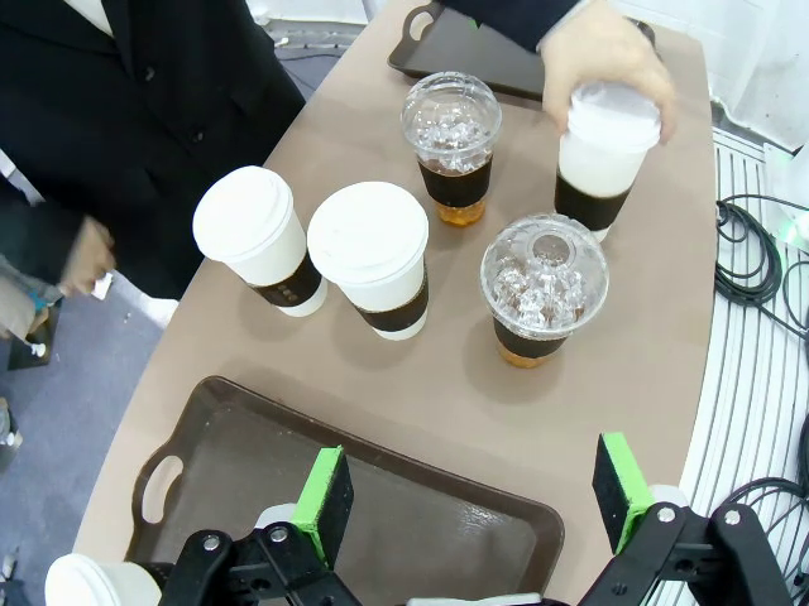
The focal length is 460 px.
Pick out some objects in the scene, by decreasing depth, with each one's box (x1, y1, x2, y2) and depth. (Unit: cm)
- brown serving tray: [388, 1, 656, 101]; 64.7 cm
- black cable: [714, 193, 809, 362]; 60.6 cm
- brown serving tray: [126, 377, 564, 606]; 38.9 cm
- clear plastic cup: [401, 72, 502, 226]; 37.7 cm
- clear plastic cup: [555, 82, 661, 241]; 32.7 cm
- clear plastic cup: [480, 215, 609, 369]; 30.8 cm

